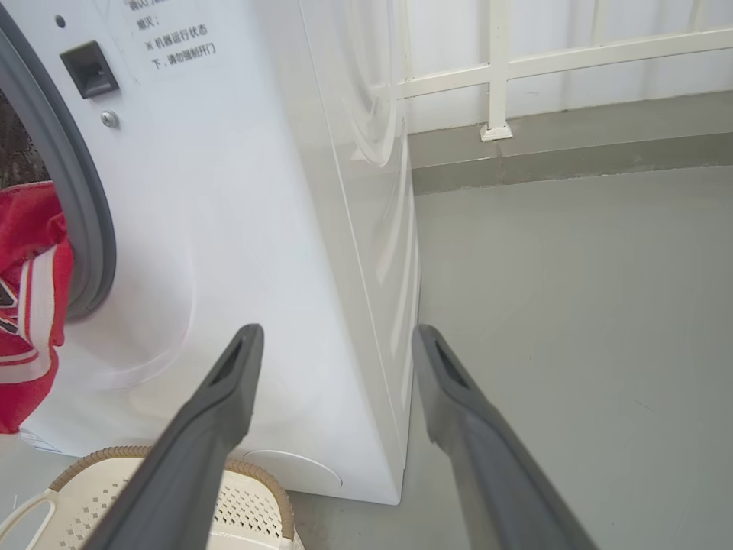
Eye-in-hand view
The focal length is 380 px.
> Which object lies further away from the lens, the white railing at column 495, row 69 or pixel column 140, row 282? Tell me briefly.
Probably the white railing at column 495, row 69.
> How far is pixel column 633, row 135 from me, looking through this camera? Tell me briefly.
That's 94.7 centimetres.
> how far apart pixel column 633, row 135 and the white railing at column 495, row 69
Tell me briefly.
The distance is about 36.0 centimetres.
> Of pixel column 278, row 147 and pixel column 515, row 177, which lies nearer to the camera? Tell me briefly.
Pixel column 278, row 147, I think.
